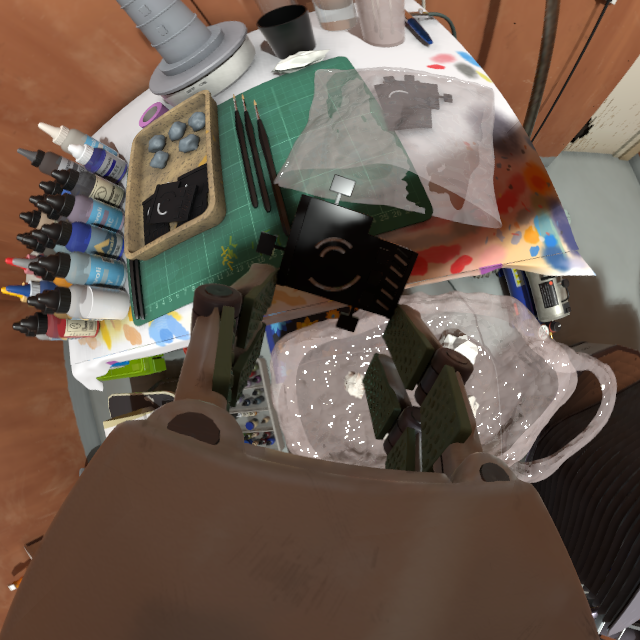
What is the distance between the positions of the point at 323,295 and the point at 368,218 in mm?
42

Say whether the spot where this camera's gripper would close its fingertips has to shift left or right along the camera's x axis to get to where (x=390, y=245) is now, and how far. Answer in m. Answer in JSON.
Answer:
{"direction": "right", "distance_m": 0.031}

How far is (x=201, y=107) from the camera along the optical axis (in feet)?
0.75

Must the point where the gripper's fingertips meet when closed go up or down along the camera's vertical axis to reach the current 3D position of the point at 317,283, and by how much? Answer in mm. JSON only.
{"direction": "up", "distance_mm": 29}

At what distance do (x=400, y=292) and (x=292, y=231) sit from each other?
5.9 centimetres

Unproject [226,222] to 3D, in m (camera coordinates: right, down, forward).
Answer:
(-0.081, -0.085, 0.221)

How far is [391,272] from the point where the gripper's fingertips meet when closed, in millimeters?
47

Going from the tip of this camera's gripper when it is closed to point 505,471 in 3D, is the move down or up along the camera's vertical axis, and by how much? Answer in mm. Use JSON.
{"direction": "down", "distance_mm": 20}

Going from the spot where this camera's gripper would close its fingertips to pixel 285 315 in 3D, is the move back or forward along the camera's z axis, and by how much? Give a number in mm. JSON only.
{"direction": "forward", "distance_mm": 82}

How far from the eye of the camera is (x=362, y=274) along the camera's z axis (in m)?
0.13

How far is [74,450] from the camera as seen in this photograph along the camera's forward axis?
3.256ft

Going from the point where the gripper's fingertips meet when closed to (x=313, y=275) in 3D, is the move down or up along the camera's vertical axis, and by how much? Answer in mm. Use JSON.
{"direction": "up", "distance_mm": 32}

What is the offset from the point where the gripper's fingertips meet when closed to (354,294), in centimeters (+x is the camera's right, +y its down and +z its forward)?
(1.4, -2.4, 0.4)

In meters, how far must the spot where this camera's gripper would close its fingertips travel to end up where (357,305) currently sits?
0.03

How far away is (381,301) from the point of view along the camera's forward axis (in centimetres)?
13.4

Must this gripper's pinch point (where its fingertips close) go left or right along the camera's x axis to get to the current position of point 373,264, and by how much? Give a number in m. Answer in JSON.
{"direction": "right", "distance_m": 0.023}

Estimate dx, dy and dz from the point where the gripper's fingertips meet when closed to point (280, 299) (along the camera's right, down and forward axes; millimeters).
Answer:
(-32, -27, 81)

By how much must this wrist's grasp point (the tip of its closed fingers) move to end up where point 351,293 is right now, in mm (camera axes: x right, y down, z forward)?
(13, -24, 4)

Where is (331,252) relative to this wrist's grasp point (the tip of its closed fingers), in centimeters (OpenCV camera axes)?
(0.3, -4.3, -0.4)

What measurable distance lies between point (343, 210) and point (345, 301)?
43 mm
